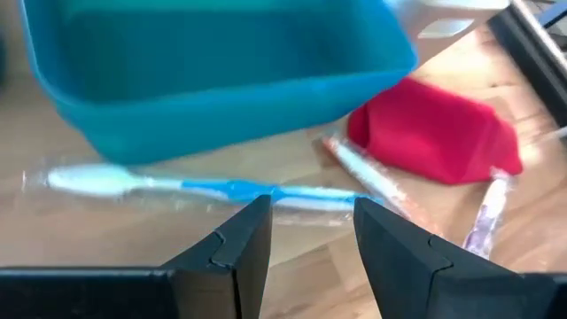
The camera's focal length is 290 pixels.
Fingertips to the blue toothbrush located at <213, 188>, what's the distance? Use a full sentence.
Measured at the fingertips, my distance to the blue toothbrush located at <213, 188> is 0.070 metres.

